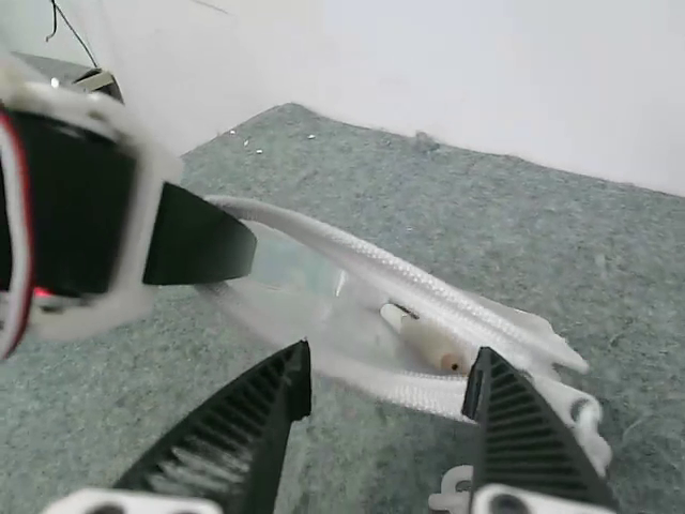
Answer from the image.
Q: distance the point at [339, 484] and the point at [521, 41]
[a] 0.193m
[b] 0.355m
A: [b]
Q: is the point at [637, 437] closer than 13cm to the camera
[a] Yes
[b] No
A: [b]
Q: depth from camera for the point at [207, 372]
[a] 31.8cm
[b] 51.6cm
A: [a]
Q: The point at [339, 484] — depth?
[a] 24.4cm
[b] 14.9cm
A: [a]
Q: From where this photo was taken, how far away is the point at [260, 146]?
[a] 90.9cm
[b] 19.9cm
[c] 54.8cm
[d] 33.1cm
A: [c]
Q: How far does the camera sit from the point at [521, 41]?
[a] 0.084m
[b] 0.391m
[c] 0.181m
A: [b]
